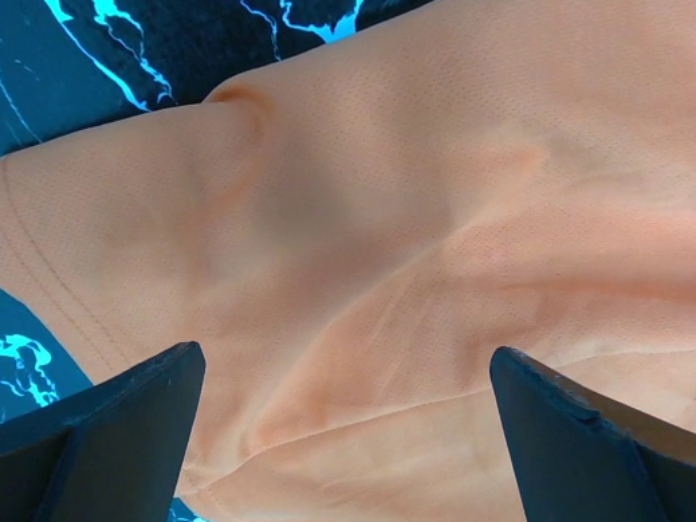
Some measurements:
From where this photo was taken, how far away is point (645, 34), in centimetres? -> Approximately 15.2 centimetres.
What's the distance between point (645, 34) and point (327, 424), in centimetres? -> Approximately 17.6 centimetres.
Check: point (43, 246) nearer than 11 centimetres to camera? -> Nope.
